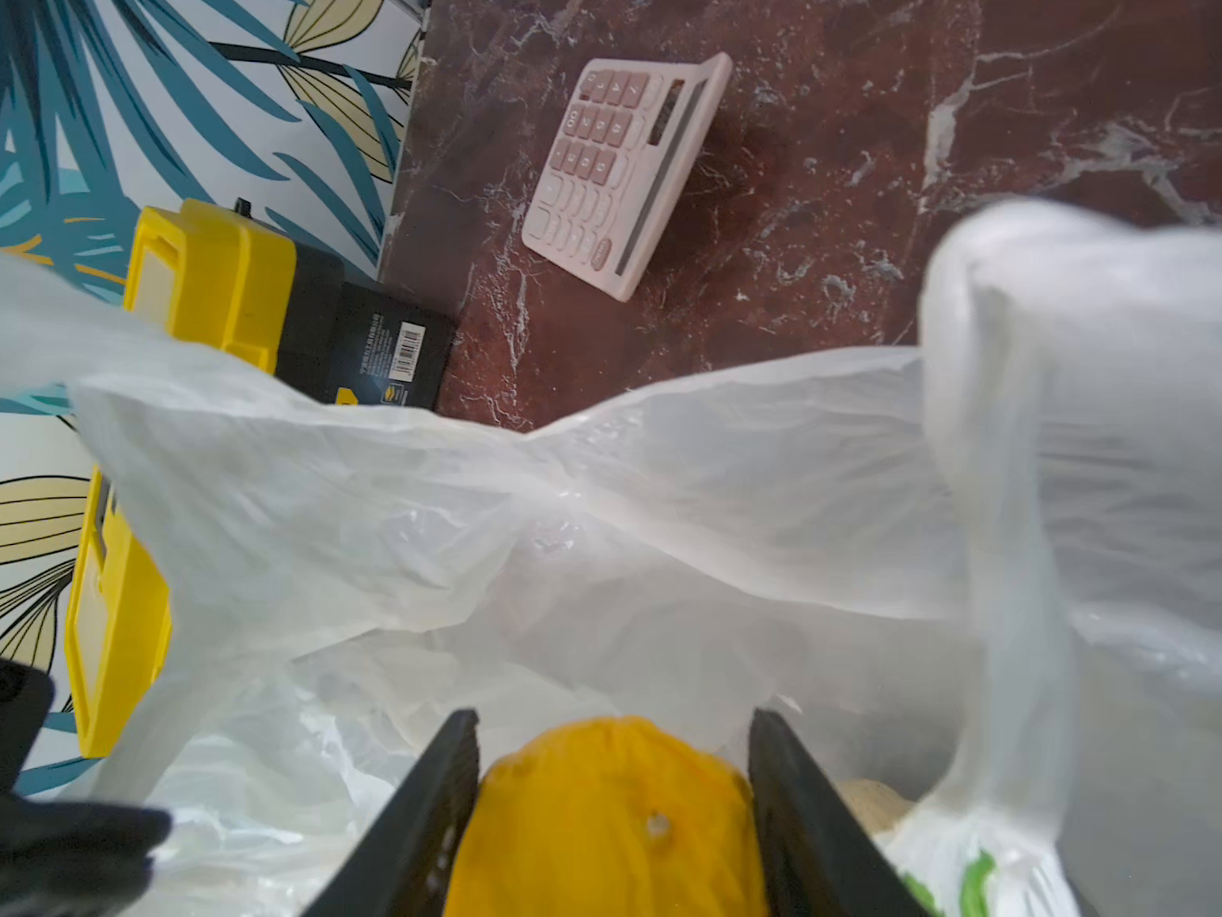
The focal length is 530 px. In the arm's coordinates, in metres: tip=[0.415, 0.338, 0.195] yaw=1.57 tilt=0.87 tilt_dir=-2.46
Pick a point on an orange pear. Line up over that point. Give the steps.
Orange pear: pixel (606, 823)
Going straight down, the gripper lands at: (615, 739)
Gap right in the image ≈ 0.008 m
Gap up in the image ≈ -0.006 m
Image right, in the arm's axes = (cos(yaw), sin(yaw)) = (cos(1.57), sin(1.57)) = (0.001, 1.000)
Image up, in the arm's axes = (-sin(yaw), cos(yaw)) = (-1.000, 0.001)
Move = gap right × image right + gap up × image up = 0.008 × (0.001, 1.000) + (-0.006) × (-1.000, 0.001) = (0.006, 0.008) m
Goal = tip + move = (0.415, 0.338) + (0.006, 0.008) = (0.421, 0.346) m
Distance to move = √(0.006² + 0.008²) = 0.010 m
Already lined up (within 0.02 m)? 0.010 < 0.02, so yes
